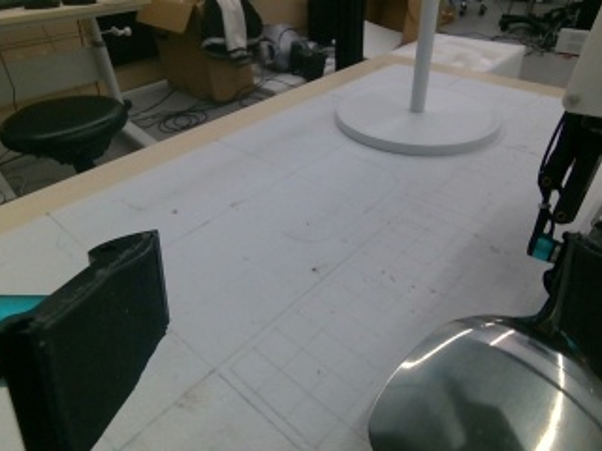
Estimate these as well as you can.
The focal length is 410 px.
Prompt: What's the 3D distance the spot at (365,247) to the spot at (593,76), in cm?
Response: about 19.7 cm

Prompt: Of the two, the spot at (185,391) and the spot at (183,89), which one is farther back?
Response: the spot at (183,89)

Prompt: What's the range from the camera to the spot at (593,76), in cm?
Response: about 17.7 cm

Prompt: Which object has the greater depth, the spot at (367,326) or the spot at (365,247)?
Response: the spot at (365,247)

Prompt: How far from the camera would you say the spot at (392,77) is, in cm?
Response: about 67.1 cm

Prompt: how far away is the spot at (183,89) from the spot at (185,391)
Use cm.
Response: about 245.0 cm

Prompt: Kindly provide the distance between the spot at (367,326) and the spot at (174,128). Use cm.
Response: about 198.1 cm

Prompt: Compute the depth of the spot at (174,128) in camera coordinates. Use cm.
Response: about 205.4 cm

